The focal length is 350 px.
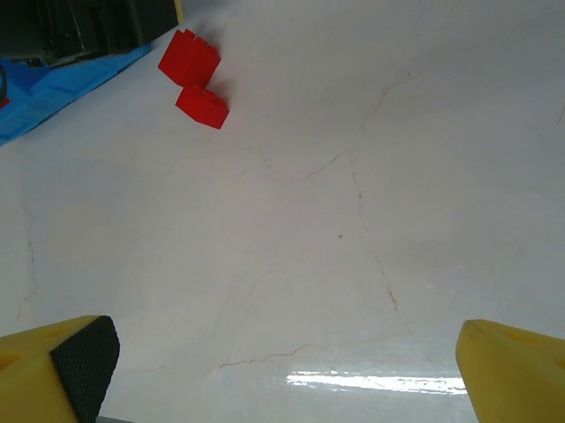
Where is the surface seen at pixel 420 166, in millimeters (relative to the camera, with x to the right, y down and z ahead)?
(94, -30, 233)

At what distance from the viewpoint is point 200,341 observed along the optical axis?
1.064ft

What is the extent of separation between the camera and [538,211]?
0.659ft

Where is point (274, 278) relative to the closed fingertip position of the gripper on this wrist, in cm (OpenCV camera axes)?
(-0.7, 2.2, 19.3)

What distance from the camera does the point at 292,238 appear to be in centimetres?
27.9

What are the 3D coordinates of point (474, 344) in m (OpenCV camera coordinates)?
(0.048, 0.033, 0.085)

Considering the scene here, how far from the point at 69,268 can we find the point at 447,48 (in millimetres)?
460

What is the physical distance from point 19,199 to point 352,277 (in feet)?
1.607

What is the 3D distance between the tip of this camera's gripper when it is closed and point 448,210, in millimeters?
172

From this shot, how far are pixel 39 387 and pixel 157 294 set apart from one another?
0.301 m

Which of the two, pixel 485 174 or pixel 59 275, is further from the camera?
pixel 59 275

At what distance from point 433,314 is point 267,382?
0.484 feet

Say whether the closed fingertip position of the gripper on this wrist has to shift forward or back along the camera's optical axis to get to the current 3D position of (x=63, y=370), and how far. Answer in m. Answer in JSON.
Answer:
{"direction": "back", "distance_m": 0.021}

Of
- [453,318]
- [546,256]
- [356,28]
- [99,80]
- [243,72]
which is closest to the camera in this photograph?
[546,256]

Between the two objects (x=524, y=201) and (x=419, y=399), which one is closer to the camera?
(x=524, y=201)

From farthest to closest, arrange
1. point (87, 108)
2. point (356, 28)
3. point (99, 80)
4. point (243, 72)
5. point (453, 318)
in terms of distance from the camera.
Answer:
point (87, 108) > point (99, 80) > point (243, 72) > point (356, 28) > point (453, 318)

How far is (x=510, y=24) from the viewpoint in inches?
8.21

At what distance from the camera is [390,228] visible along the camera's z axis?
242mm

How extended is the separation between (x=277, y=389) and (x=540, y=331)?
19.1 cm

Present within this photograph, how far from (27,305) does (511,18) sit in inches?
24.06

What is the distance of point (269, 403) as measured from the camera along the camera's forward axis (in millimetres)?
287

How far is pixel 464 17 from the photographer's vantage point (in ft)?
0.724

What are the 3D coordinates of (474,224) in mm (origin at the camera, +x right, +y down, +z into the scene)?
(122, 8, 217)

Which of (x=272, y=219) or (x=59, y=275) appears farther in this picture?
(x=59, y=275)

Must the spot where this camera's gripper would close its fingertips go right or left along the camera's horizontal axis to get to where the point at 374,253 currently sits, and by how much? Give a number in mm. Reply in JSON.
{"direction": "right", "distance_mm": 66}

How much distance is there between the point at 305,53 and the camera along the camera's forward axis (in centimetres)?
27.5

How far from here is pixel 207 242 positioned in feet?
1.054
